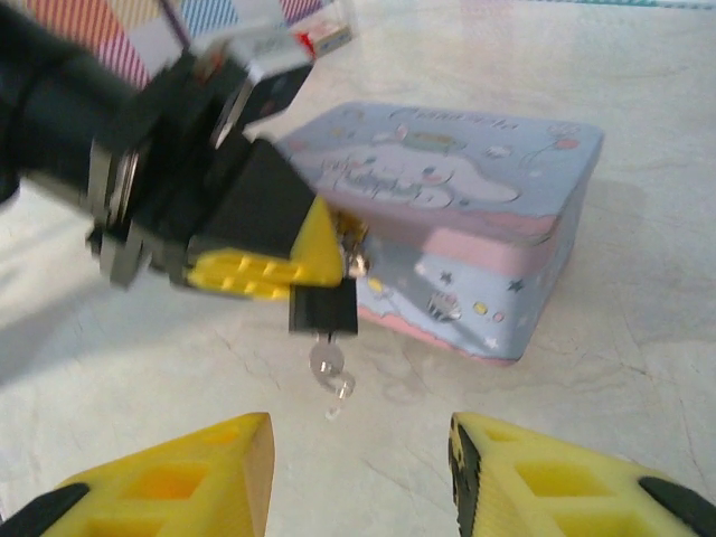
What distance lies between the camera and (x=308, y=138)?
281mm

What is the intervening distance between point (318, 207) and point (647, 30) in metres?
0.455

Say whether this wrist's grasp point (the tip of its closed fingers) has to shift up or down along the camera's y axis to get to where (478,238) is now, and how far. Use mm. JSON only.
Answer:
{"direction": "up", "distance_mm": 48}

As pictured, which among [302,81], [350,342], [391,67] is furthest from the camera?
[391,67]

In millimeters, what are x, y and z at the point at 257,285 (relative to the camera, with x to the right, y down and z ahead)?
(-42, 7, 194)

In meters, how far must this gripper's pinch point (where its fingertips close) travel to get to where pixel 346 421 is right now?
0.151

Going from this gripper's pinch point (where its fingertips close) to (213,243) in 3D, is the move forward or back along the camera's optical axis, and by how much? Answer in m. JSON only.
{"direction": "forward", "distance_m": 0.064}

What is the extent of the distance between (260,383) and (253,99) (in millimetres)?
160

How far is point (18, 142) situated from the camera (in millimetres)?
147

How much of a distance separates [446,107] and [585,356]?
282mm

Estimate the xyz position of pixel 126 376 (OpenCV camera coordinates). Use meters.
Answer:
(-0.151, 0.071, 0.291)

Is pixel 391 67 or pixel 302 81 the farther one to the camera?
pixel 391 67

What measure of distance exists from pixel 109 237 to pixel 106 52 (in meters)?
0.571

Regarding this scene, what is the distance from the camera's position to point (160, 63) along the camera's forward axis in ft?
2.123

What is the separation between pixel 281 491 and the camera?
21.9 centimetres

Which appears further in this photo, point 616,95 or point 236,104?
point 616,95

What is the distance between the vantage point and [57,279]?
15.04 inches

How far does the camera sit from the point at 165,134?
146 millimetres

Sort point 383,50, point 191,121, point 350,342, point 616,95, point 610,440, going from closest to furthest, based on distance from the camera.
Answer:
1. point 191,121
2. point 610,440
3. point 350,342
4. point 616,95
5. point 383,50

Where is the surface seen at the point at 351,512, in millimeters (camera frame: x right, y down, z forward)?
(0, 114, 206)

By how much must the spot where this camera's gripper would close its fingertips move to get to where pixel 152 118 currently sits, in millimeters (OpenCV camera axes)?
(-64, -83, 44)

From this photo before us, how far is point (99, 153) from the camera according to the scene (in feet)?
0.413

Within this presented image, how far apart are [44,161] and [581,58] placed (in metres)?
0.469

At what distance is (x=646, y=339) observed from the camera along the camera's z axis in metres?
0.229

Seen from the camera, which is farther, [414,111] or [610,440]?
[414,111]

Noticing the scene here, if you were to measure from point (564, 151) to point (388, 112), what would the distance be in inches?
4.57

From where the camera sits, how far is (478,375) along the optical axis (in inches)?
9.33
